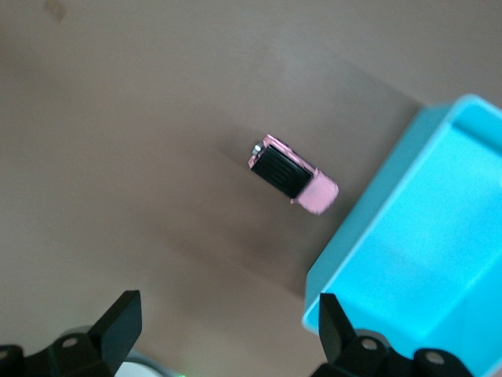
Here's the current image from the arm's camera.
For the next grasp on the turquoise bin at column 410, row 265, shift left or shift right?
right

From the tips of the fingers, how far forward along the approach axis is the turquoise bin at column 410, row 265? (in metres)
0.283m

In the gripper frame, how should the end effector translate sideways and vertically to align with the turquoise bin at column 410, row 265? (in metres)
0.253m to the right, 0.088m down

